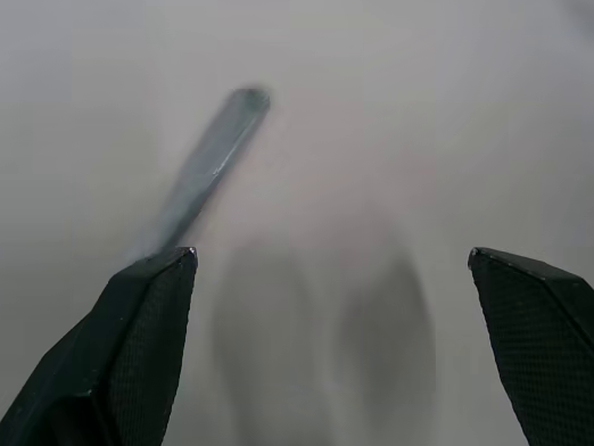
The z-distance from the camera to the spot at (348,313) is 11.6 cm.
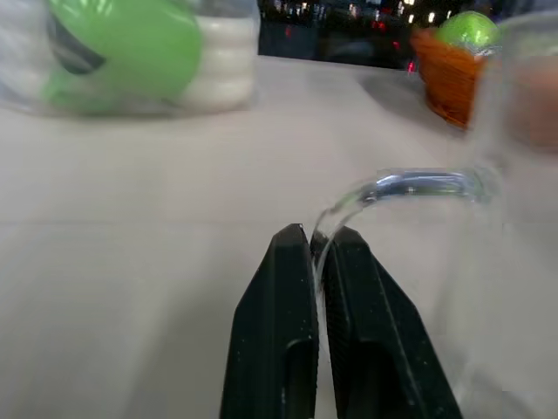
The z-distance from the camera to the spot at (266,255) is 7.7 cm.
